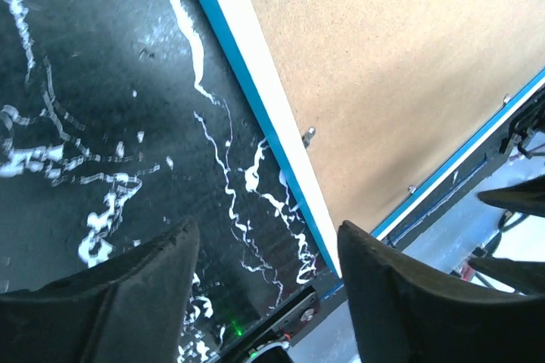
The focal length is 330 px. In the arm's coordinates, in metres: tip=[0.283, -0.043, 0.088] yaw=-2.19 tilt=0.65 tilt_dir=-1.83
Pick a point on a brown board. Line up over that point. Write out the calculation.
Brown board: pixel (401, 69)
Spot straight below the gripper: (199, 156)
Gap right in the image ≈ 0.165 m
Gap up in the image ≈ 0.023 m
Image right, in the arm's axes = (cos(yaw), sin(yaw)) = (cos(-2.19), sin(-2.19)) = (-0.580, -0.814)
Image up, in the arm's axes = (-sin(yaw), cos(yaw)) = (0.814, -0.580)
Move = gap right · image right + gap up · image up = 0.165 · (-0.580, -0.814) + 0.023 · (0.814, -0.580) = (-0.077, -0.148) m
Target = tip + move = (0.283, -0.043) + (-0.077, -0.148) = (0.206, -0.191) m
Length of the move = √((-0.077)² + (-0.148)²) = 0.167 m
Already lined up (within 0.02 m)? 0.167 ≥ 0.02, so no
